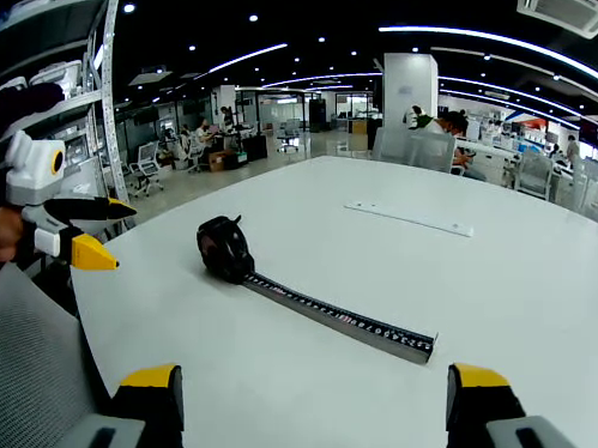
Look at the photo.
Along the camera's viewing axis, the point at (325, 78) is 563.4 centimeters out.
From the viewpoint of this photo, the point at (416, 442) is 12.9 centimeters away.
The depth of the point at (200, 361) is 22.5 centimeters.
The point at (442, 290) has a depth from the camera of 29.9 centimeters.
Seen from the camera, the point at (415, 249) lies at a depth of 40.0 centimeters.
Of the point at (488, 357) and the point at (372, 73), nearest the camera position is the point at (488, 357).
